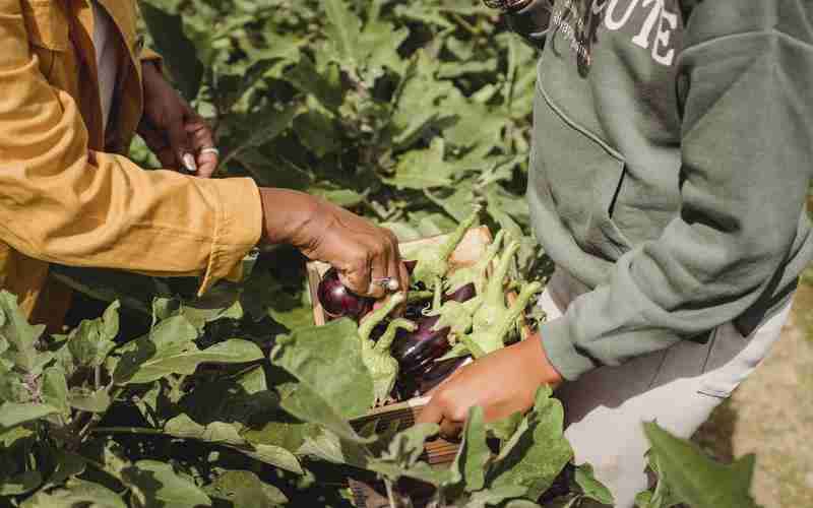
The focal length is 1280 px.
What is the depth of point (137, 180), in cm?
146.5
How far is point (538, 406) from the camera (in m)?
1.432
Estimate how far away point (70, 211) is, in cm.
140.8
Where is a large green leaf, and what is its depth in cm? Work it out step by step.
Pixel: (177, 353)
Opposite edges: (119, 362), (255, 344)
Apparent size = √((255 - 119)² + (362 - 344)²) = 137 px
Actual size ≈ 15.7 cm
Distance = focal length × actual size / apparent size = 1280 × 15.7 / 137 = 146.7 cm
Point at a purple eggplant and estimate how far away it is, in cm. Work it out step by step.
Pixel: (421, 345)
Opposite edges: (398, 363), (448, 328)
Apparent size = √((448 - 398)² + (363 - 328)²) = 61 px
Actual size ≈ 7.6 cm
Distance = focal length × actual size / apparent size = 1280 × 7.6 / 61 = 159.5 cm
